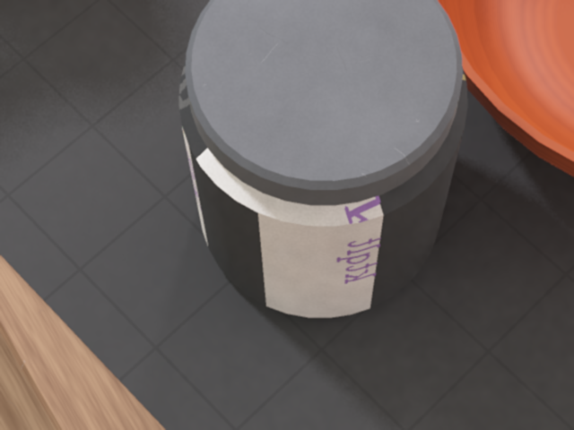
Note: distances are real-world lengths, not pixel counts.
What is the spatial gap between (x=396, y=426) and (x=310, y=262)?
7.8cm

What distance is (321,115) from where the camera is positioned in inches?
14.27

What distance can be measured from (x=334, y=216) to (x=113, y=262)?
124 millimetres

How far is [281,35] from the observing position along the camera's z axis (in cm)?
37.3

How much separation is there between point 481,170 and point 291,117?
136mm

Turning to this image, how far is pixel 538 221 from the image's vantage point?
0.468 meters

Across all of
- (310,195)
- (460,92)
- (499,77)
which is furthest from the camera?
(499,77)

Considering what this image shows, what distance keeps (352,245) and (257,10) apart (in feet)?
0.253

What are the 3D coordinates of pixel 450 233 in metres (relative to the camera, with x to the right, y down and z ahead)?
(0.061, 0.007, 0.467)

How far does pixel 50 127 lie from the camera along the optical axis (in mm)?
487

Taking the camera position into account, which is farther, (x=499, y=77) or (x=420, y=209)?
(x=499, y=77)

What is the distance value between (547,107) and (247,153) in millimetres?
163

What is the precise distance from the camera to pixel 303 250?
389 mm

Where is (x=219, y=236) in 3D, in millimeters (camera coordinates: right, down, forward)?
(-23, 7, 421)

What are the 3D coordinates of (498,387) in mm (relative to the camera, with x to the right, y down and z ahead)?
(75, 61, 443)

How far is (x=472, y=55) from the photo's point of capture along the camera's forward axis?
0.469 meters

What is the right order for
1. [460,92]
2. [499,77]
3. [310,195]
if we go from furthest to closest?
[499,77] → [460,92] → [310,195]

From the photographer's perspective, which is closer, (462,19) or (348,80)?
(348,80)

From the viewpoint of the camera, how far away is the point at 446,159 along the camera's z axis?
0.377 m

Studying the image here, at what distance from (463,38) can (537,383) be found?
131 millimetres

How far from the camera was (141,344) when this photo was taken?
45.1cm

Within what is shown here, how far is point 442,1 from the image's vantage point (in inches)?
18.42
